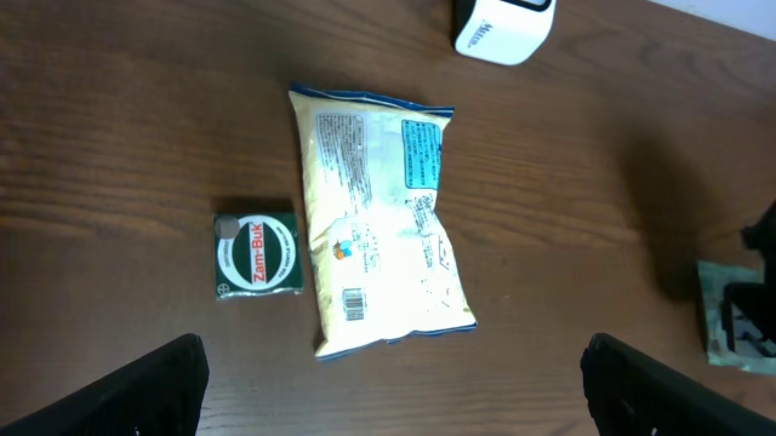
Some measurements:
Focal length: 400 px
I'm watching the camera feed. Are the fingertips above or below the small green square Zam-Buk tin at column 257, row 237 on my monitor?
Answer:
Below
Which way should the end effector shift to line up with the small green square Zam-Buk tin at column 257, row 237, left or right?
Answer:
Left
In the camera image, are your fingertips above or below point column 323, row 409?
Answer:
Above
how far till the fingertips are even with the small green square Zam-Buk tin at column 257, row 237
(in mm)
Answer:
187 millimetres
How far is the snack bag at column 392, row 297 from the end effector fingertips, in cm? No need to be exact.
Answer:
21 centimetres
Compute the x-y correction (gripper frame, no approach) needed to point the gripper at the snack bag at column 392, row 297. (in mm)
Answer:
1 millimetre right, 117 millimetres down
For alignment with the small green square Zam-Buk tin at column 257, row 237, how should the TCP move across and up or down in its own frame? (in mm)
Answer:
100 millimetres left, 71 millimetres down
